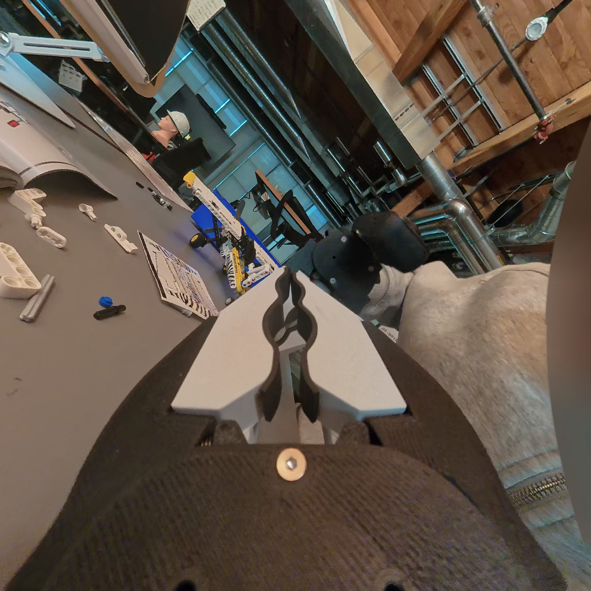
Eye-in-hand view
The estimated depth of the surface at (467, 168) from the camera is 278 centimeters.
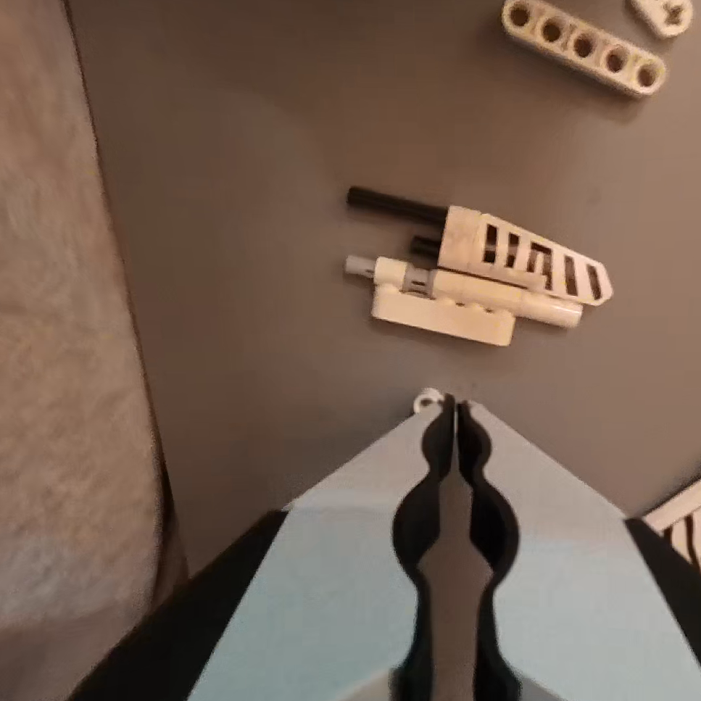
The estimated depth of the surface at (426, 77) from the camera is 16 centimeters.
